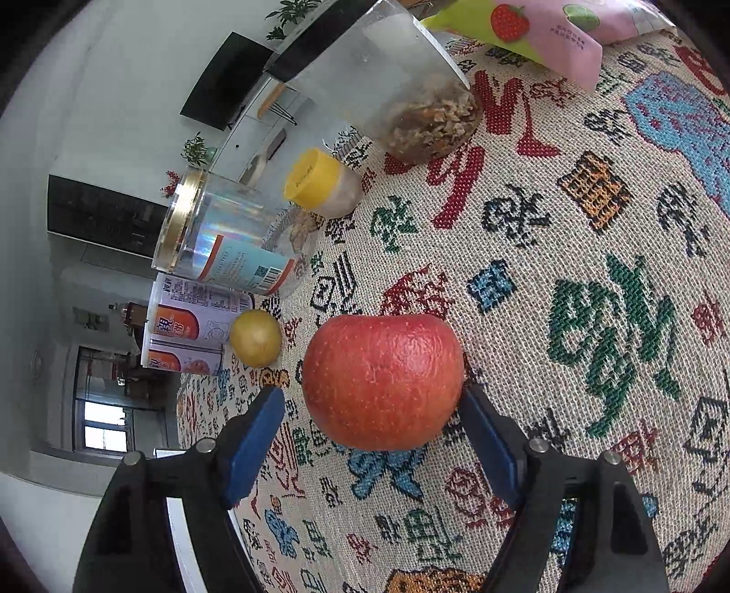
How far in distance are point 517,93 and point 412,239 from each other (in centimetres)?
12.7

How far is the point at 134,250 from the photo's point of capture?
2.414 meters

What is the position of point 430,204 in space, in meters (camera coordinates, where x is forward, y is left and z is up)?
(0.158, -0.037, 0.066)

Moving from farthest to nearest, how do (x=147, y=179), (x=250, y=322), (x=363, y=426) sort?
(x=147, y=179)
(x=250, y=322)
(x=363, y=426)

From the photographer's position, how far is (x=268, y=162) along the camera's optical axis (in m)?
1.986

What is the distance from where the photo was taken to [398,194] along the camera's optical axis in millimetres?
177

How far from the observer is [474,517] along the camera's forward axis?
0.340 feet

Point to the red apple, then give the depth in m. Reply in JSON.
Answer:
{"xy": [382, 381], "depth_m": 0.091}

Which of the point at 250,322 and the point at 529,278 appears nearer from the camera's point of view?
the point at 529,278

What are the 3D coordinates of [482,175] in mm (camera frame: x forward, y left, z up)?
(136, -64, 78)

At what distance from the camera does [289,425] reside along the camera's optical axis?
8.53 inches

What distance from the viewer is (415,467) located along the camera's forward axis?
133mm

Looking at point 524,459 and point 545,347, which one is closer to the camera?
point 524,459

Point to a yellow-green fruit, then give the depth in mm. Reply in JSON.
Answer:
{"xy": [256, 338], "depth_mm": 220}

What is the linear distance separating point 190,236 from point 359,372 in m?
0.166

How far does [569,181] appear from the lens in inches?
3.95

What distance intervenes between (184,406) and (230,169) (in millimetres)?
2429

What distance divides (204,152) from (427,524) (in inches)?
116.04

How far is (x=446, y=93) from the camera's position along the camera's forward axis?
12.6cm

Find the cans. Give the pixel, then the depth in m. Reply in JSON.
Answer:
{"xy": [192, 335], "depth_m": 0.257}
